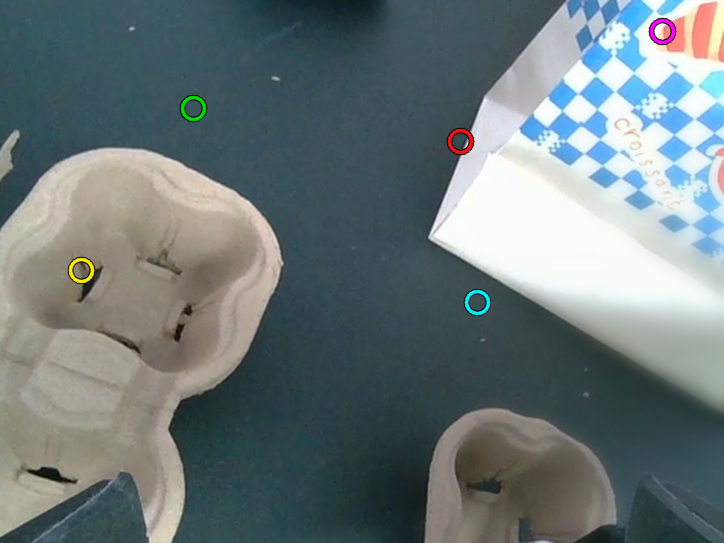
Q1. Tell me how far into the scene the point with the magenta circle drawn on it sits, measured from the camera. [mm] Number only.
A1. 248

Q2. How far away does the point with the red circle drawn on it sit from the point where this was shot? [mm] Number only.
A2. 431

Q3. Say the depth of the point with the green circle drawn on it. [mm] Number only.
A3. 357

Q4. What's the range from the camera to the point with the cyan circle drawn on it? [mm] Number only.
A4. 373

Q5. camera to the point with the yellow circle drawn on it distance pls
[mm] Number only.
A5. 270

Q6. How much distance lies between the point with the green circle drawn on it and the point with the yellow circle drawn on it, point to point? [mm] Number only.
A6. 132

